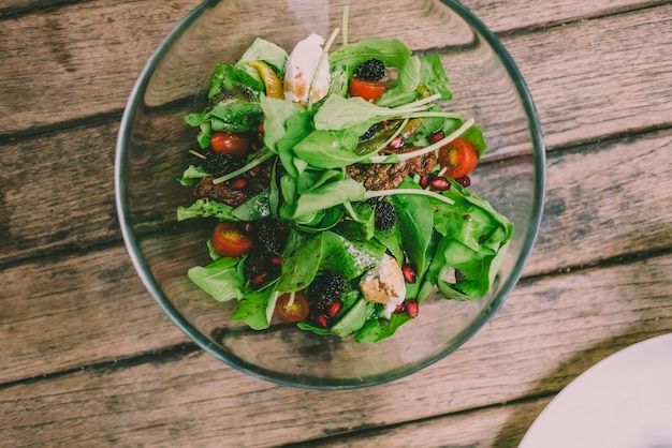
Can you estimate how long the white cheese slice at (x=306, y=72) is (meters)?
Somewhere around 0.044m.
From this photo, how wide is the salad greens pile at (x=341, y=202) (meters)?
Somewhere near 0.202m.
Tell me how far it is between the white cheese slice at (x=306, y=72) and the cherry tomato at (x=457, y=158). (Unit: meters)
I get 0.113m.
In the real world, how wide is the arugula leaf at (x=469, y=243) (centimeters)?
Somewhere near 4.0cm.
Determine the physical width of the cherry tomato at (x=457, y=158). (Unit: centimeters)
I'd estimate 2.4cm.
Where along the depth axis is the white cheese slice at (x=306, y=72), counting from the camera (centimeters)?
The white cheese slice at (x=306, y=72) sits about 61.6cm away.
